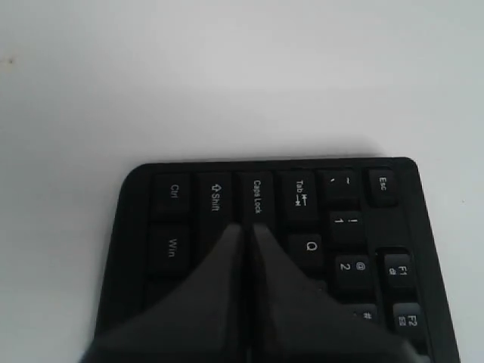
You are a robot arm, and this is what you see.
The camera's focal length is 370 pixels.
Q1. how wide would u say the key at (170, 189) is
Answer in mm. Roughly is fine.
A1. around 17 mm

